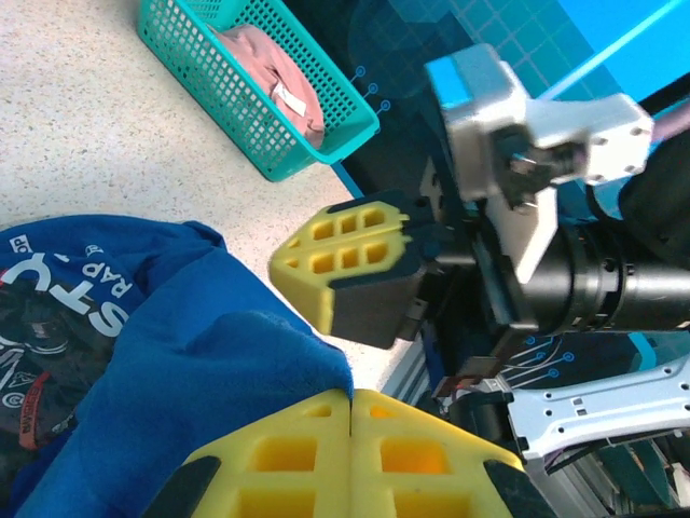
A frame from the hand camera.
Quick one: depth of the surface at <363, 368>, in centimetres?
roughly 54.8 centimetres
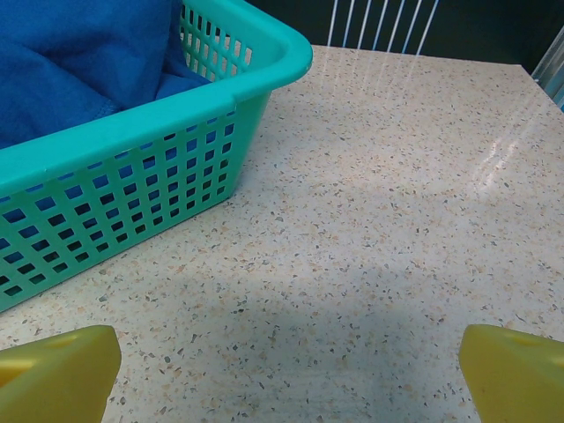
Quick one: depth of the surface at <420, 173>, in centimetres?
roughly 27.3 centimetres
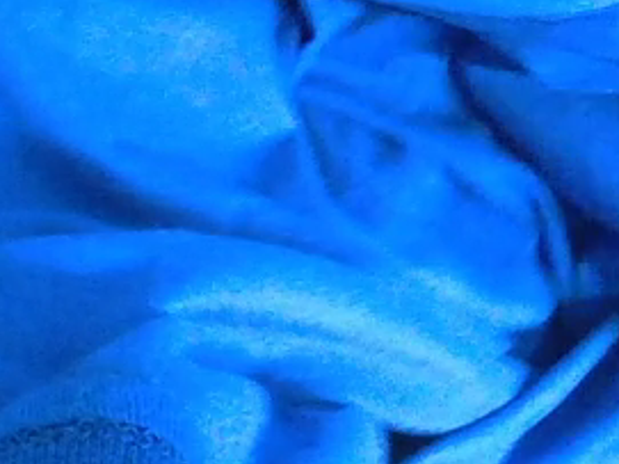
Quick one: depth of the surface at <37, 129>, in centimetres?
roughly 20.8 centimetres
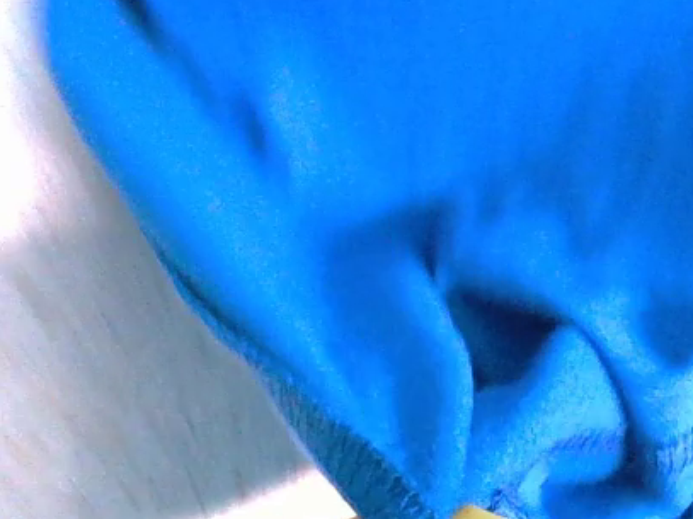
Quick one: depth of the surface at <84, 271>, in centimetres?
roughly 18.7 centimetres
